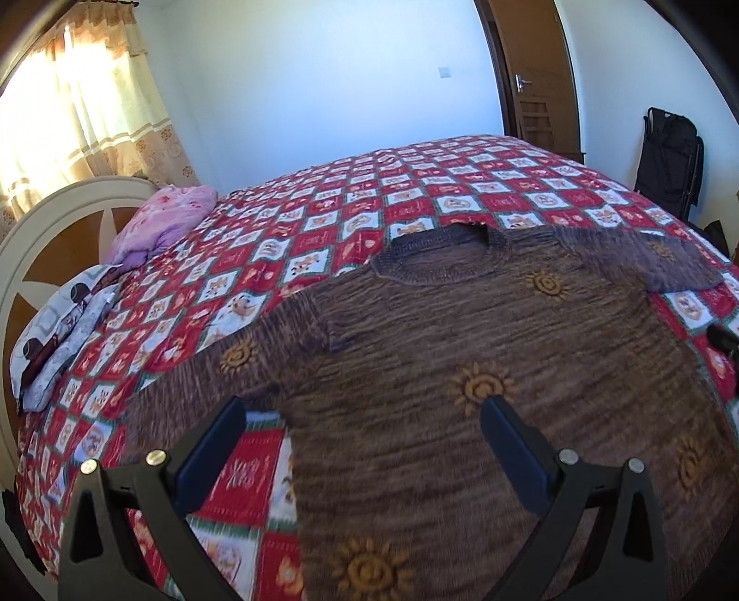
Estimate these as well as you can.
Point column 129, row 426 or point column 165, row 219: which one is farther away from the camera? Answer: point column 165, row 219
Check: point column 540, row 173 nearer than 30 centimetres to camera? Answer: no
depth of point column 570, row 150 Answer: about 165.0 centimetres
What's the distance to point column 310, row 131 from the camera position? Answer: about 183.3 centimetres
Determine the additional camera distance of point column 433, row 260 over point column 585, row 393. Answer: about 18.4 centimetres
